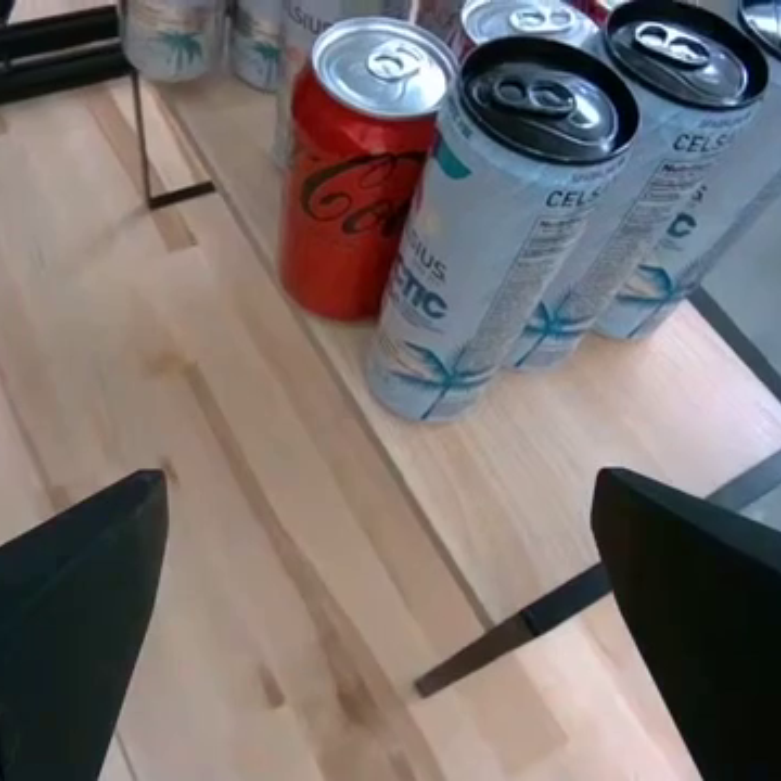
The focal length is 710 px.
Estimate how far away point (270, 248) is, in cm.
36.1
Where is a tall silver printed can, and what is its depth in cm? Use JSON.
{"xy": [172, 42], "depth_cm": 36.7}
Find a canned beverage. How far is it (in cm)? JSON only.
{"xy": [539, 111], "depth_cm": 19.8}
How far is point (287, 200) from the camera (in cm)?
29.4
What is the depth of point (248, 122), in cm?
40.4
